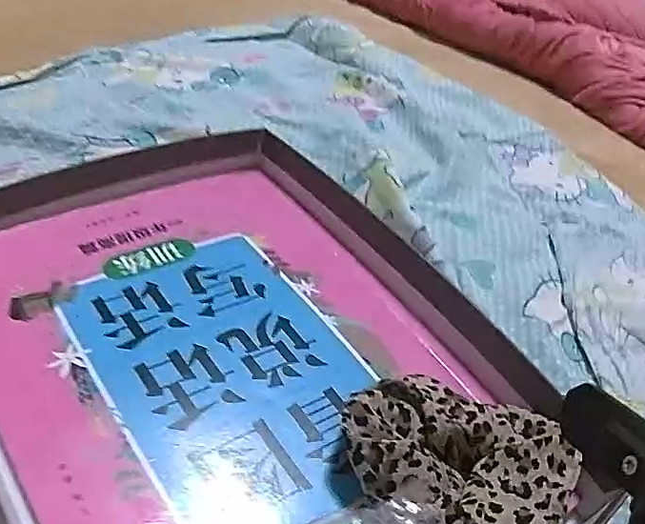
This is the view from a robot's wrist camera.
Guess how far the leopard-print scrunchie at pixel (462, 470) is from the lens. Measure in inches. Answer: The depth is 9.0 in.
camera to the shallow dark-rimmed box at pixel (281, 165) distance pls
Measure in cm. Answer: It's about 37.6 cm away.
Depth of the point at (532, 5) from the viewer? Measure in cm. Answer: Somewhere near 69.4 cm.
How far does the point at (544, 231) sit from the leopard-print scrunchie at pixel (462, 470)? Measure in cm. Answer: About 23.2 cm.
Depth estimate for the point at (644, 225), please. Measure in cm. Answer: Somewhere near 45.6 cm.
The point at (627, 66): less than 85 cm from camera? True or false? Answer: True.
